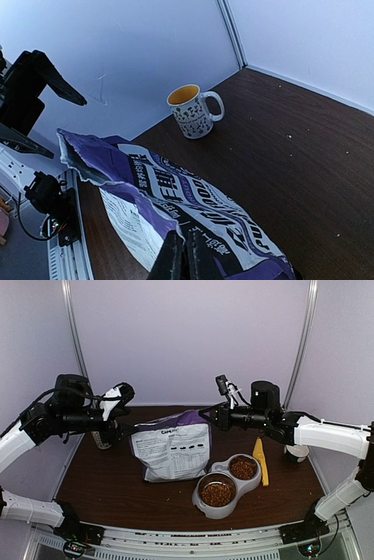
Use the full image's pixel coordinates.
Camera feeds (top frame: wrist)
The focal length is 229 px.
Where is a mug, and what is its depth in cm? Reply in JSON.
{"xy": [193, 114], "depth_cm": 55.1}
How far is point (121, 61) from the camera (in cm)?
67.3
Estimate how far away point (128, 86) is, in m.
0.712
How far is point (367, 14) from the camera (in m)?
0.324
